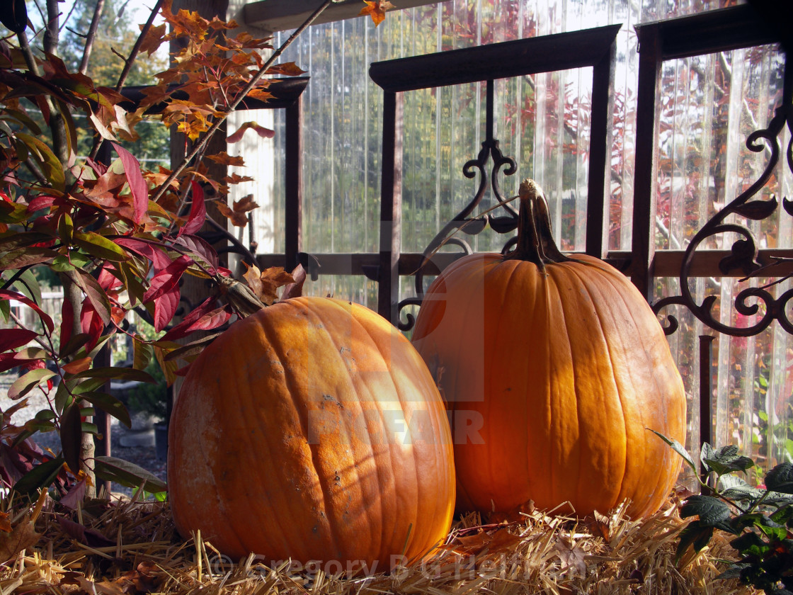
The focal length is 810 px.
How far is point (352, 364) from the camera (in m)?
0.86
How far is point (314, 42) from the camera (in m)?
1.57
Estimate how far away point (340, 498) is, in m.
0.82
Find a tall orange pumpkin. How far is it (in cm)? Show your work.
Location: (551, 377)
Edge pixels: (484, 253), (632, 516)
Apparent size = √((632 − 484)² + (516 − 253)²) = 302 px
True size ≈ 35.0 cm
Distance from the camera = focal length × true size / apparent size = 810 × 35.0 / 302 = 93.9 cm
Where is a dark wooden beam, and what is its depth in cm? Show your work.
Location: (495, 60)
Edge pixels: (371, 77), (614, 39)
Apparent size = √((614 − 371)² + (77 − 39)²) = 246 px
True size ≈ 37.5 cm
Distance from the camera = focal length × true size / apparent size = 810 × 37.5 / 246 = 123.5 cm
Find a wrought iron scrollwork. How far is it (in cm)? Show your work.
Location: (468, 211)
Edge pixels: (406, 330), (491, 80)
Apparent size = √((491 − 406)² + (330 − 80)²) = 264 px
True size ≈ 42.0 cm
Distance from the camera = focal length × true size / apparent size = 810 × 42.0 / 264 = 128.9 cm
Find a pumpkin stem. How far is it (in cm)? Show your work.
Location: (534, 229)
Edge pixels: (527, 178), (542, 272)
Apparent size = √((542 − 527)² + (272 − 178)²) = 95 px
True size ≈ 11.9 cm
Distance from the camera = focal length × true size / apparent size = 810 × 11.9 / 95 = 101.5 cm
